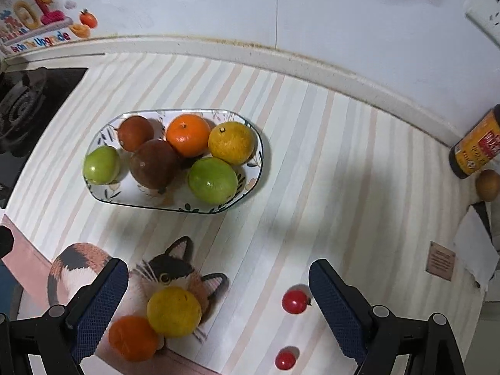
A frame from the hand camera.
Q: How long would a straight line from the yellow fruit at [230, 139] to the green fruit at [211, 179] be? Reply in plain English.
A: A string stretched from the yellow fruit at [230, 139] to the green fruit at [211, 179] would measure 5.4 cm.
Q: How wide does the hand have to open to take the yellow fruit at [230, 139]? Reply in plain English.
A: The true width of the yellow fruit at [230, 139] is 5.7 cm.
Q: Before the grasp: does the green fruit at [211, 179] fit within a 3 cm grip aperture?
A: No
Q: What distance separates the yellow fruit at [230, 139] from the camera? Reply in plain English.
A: From the lens, the yellow fruit at [230, 139] is about 27.7 cm away.
